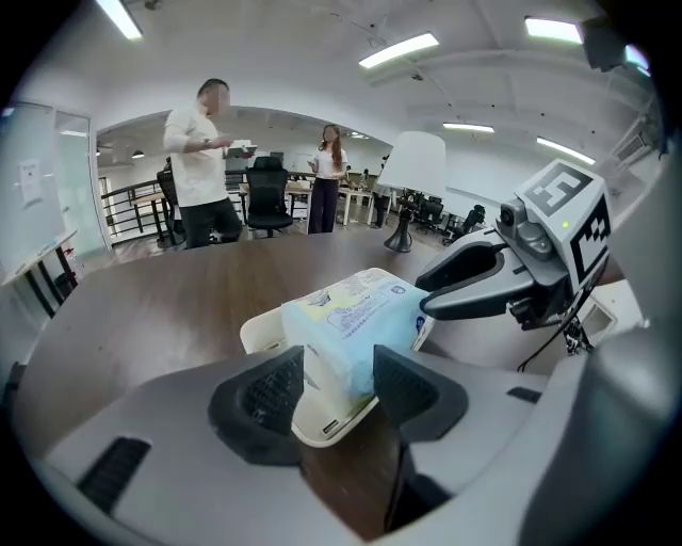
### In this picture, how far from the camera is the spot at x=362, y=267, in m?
0.396m, roughly.

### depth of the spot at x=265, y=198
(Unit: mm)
Its depth is about 1775mm.

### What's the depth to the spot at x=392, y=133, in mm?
Roughly 3402mm.

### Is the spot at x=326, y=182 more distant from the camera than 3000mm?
no

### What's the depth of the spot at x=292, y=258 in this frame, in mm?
381mm.

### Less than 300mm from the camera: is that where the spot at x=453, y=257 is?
yes

